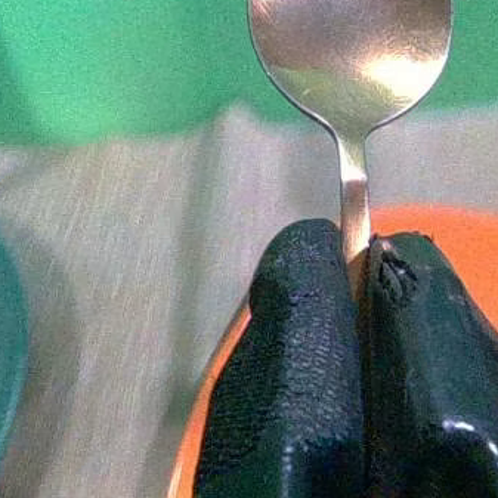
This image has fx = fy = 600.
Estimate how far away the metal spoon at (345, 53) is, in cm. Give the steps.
Physical span ≈ 4.0 cm
Edge pixels: (275, 84), (452, 6)
Span in pixels = √((452 − 275)² + (84 − 6)²) = 193 px
Distance = focal length × physical span / span in pixels = 600 × 4.0 / 193 = 12.4 cm
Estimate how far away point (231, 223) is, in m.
0.262
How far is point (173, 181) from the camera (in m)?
0.285
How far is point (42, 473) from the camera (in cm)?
18.8
